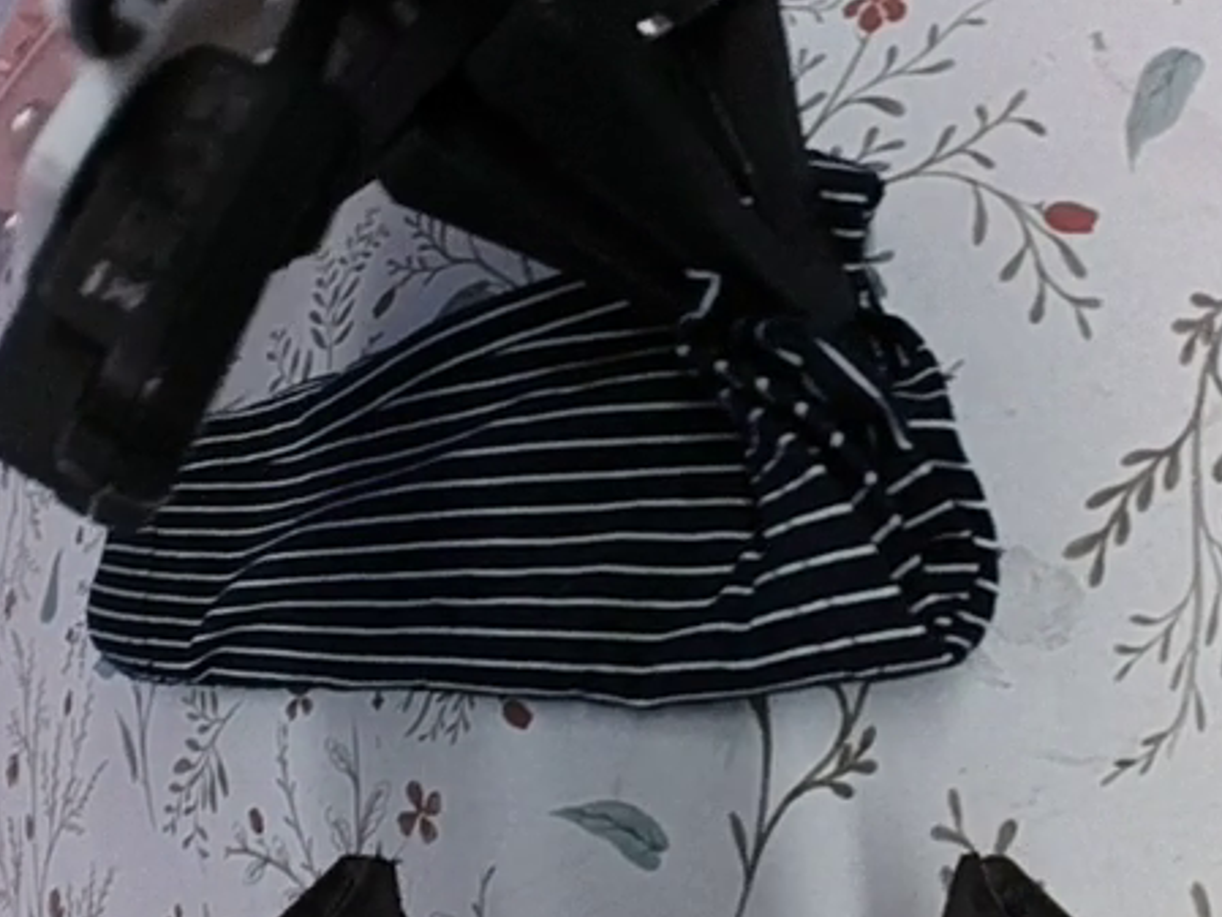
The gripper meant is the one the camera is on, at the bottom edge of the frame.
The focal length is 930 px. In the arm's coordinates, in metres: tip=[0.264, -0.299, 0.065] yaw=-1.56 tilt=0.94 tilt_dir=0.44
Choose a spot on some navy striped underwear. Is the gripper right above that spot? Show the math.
Navy striped underwear: at (567, 493)
Going straight down, the gripper lands at: (857, 863)
Offset right in the image ≈ -0.055 m
Offset up in the image ≈ 0.072 m
Image right, in the arm's axes = (cos(yaw), sin(yaw)) = (cos(-1.56), sin(-1.56)) = (0.011, -1.000)
Image up, in the arm's axes = (-sin(yaw), cos(yaw)) = (1.000, 0.011)
Move = offset right × image right + offset up × image up = -0.055 × (0.011, -1.000) + 0.072 × (1.000, 0.011) = (0.071, 0.056) m
Goal = tip + move = (0.264, -0.299) + (0.071, 0.056) = (0.335, -0.243) m
Distance to move = √(0.071² + 0.056²) = 0.090 m
Lined up (within 0.02 m)? 0.090 ≥ 0.02, so no
